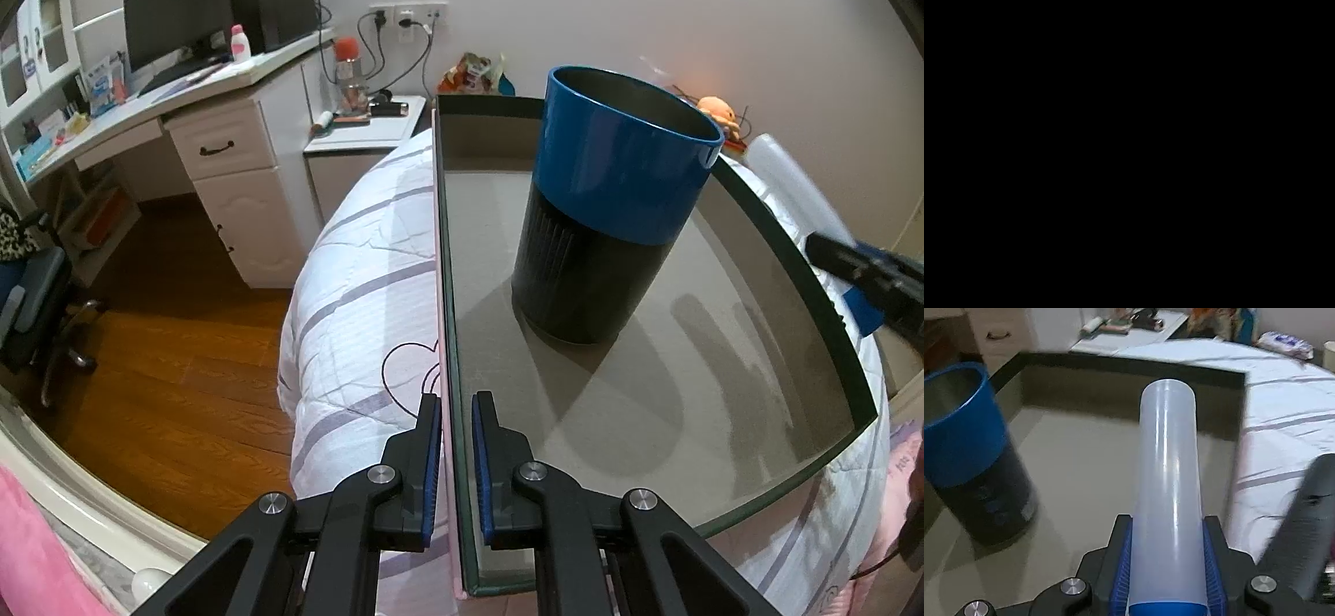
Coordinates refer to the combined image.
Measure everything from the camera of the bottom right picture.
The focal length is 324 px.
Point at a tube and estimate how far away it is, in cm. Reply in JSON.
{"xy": [1167, 495], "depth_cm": 11.4}
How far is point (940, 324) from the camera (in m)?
1.771
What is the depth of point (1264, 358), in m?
0.391
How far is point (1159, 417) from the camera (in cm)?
13.8
